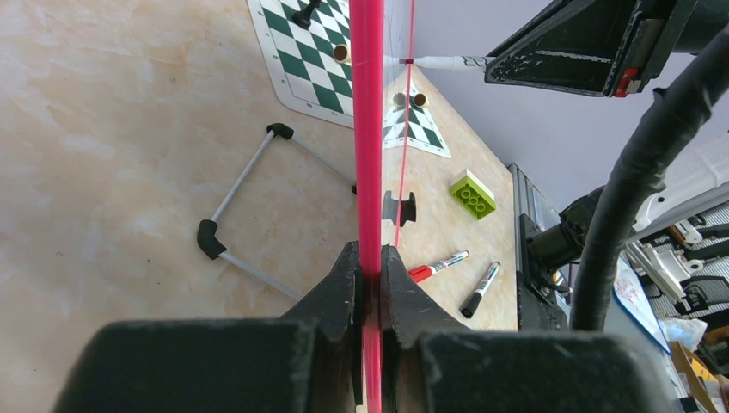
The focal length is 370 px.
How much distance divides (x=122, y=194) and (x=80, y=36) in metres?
0.127

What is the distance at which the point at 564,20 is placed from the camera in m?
0.239

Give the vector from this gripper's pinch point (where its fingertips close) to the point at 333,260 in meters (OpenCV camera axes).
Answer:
(-0.030, 0.024, 0.152)

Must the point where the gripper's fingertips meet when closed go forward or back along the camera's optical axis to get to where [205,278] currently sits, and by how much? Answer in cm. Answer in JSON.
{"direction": "forward", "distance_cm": 7.2}

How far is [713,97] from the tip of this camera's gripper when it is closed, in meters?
0.110

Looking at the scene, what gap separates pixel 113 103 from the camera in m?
0.239

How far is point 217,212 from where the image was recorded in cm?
24.7

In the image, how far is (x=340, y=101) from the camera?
0.452 meters

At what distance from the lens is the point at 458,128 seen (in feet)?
2.375

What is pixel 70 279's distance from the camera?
17.5 centimetres

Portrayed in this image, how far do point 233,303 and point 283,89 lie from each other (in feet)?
0.782

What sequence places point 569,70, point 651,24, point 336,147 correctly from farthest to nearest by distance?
point 336,147
point 569,70
point 651,24

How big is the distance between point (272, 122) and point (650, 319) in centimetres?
101.7

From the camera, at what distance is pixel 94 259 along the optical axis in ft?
0.609

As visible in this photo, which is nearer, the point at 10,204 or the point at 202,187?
the point at 10,204

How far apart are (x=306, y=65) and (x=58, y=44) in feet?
0.815

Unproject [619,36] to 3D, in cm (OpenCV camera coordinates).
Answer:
(15.7, -10.7, 23.2)

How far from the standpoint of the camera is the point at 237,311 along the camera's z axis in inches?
8.76

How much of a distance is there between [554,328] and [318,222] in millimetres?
399

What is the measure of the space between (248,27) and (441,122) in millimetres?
376

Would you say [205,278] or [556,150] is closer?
[205,278]

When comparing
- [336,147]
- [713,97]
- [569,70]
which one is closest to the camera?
[713,97]

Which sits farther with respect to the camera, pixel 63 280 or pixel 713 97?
pixel 63 280

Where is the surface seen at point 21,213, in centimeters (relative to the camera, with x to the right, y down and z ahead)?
(-16.7, 0.3, 17.5)

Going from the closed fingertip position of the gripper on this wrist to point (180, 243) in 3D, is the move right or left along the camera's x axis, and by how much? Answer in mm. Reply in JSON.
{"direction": "left", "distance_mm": 114}

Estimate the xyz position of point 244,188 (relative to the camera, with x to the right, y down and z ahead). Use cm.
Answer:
(-9.4, -1.3, 27.7)

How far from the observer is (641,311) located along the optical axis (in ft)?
2.906
